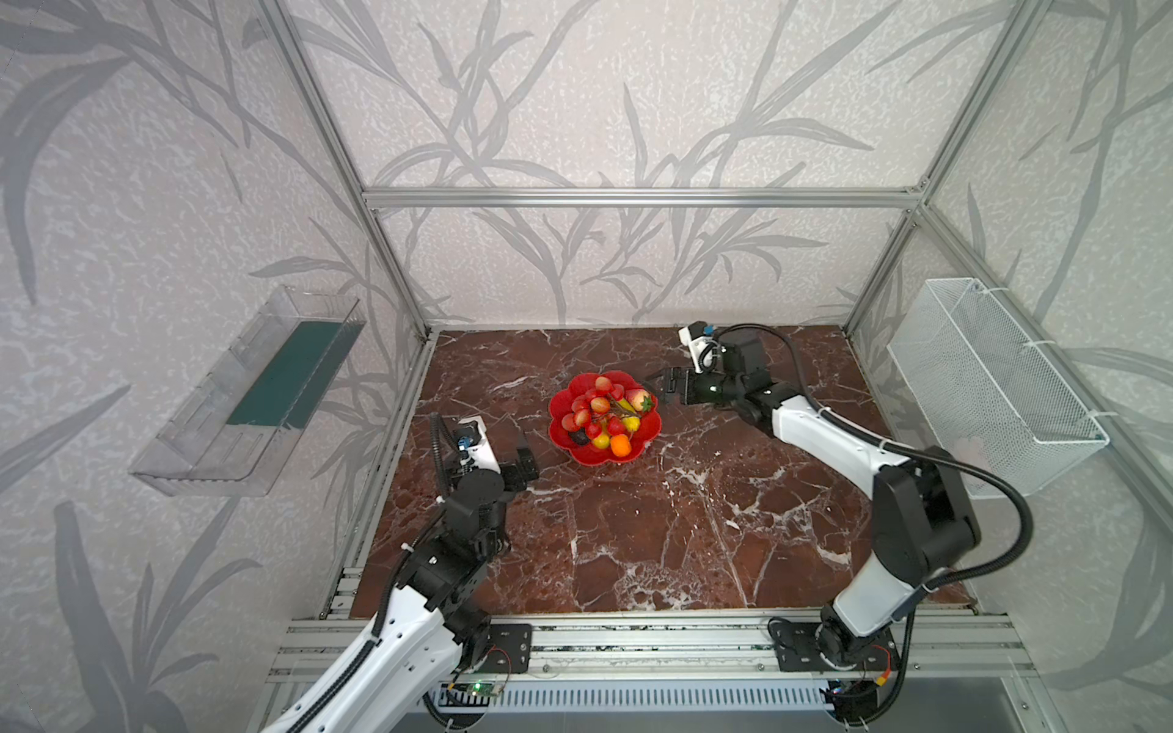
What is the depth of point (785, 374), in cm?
114.8
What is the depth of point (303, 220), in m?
0.82
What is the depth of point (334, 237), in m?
0.90
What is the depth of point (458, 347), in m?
1.20
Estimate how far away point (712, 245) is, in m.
1.09
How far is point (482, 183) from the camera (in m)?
0.95
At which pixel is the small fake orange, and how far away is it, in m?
(620, 444), 0.957 m
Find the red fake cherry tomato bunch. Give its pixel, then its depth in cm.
(593, 413), 95.5 cm
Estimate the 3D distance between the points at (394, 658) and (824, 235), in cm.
113.2
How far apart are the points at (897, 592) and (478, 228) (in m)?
1.02
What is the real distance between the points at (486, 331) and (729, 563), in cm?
83.5
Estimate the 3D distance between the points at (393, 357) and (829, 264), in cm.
112.6
